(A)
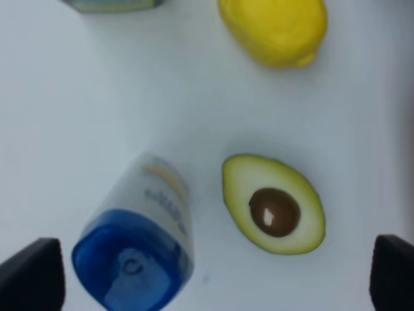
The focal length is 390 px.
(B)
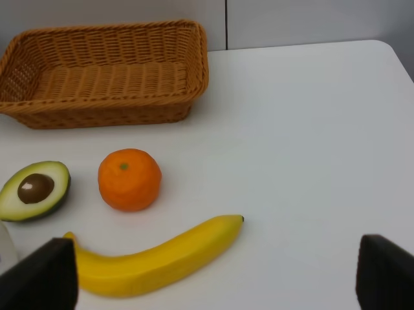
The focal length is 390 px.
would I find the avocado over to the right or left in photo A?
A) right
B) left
A
